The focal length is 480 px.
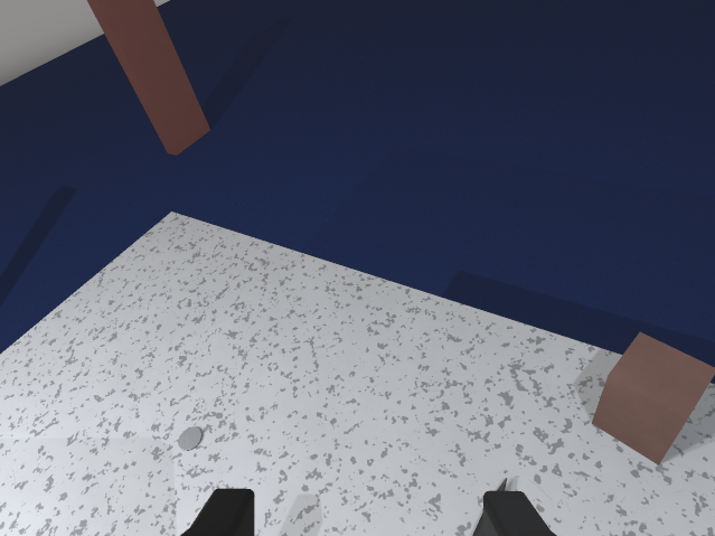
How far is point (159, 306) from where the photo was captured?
0.580 m

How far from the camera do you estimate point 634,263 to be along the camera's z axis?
139.0cm

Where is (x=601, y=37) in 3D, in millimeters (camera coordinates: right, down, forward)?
(1248, -1180, 2447)

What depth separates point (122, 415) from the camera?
477mm

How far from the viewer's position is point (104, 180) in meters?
2.338

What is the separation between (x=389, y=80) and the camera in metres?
2.549

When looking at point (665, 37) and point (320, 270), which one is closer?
point (320, 270)

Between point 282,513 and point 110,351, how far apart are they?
0.290 meters

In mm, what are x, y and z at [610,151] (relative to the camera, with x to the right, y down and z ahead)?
(940, -433, 1777)

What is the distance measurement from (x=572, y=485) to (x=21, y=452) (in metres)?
0.503

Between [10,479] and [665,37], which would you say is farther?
[665,37]

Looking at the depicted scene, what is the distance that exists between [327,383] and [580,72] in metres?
2.314

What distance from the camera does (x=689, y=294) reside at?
1.283 meters

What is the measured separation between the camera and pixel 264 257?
1.993ft

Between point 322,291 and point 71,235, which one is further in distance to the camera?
point 71,235

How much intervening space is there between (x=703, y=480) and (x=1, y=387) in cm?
67.5

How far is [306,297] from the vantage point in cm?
54.6
